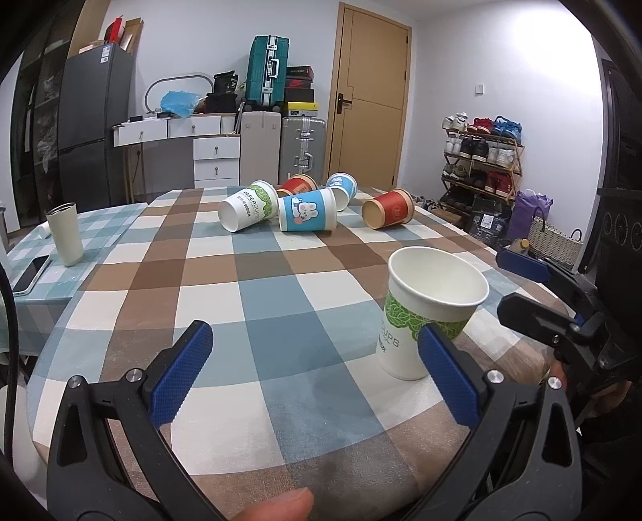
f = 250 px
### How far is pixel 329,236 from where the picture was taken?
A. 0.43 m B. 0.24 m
A

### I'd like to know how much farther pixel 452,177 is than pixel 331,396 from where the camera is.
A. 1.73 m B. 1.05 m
A

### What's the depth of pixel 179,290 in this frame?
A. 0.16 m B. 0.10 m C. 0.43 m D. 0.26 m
D

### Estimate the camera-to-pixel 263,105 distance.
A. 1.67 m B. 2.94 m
A

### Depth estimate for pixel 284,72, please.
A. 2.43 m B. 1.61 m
B

